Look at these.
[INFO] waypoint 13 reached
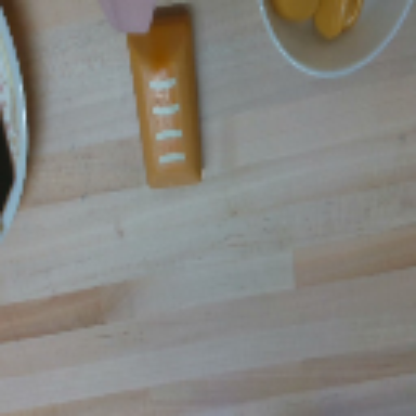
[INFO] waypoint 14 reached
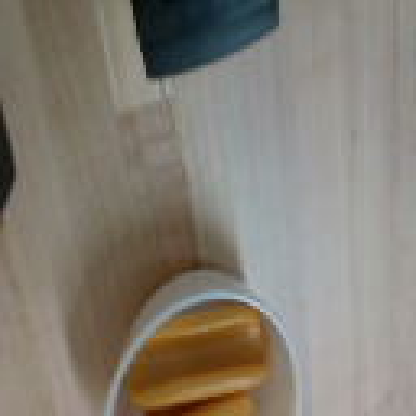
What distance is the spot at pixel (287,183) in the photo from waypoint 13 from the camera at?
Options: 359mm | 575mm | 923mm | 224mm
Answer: 359mm
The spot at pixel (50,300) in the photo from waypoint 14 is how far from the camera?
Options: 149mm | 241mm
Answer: 241mm
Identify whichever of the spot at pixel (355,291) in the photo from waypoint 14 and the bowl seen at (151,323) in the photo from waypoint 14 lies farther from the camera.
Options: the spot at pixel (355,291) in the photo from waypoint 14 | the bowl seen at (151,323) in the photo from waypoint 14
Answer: the spot at pixel (355,291) in the photo from waypoint 14
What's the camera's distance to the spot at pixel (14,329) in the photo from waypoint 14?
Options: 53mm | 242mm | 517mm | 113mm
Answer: 242mm
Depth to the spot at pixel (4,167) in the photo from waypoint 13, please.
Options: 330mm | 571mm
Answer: 330mm
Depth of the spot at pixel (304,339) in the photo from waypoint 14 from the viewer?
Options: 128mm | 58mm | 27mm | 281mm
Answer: 281mm
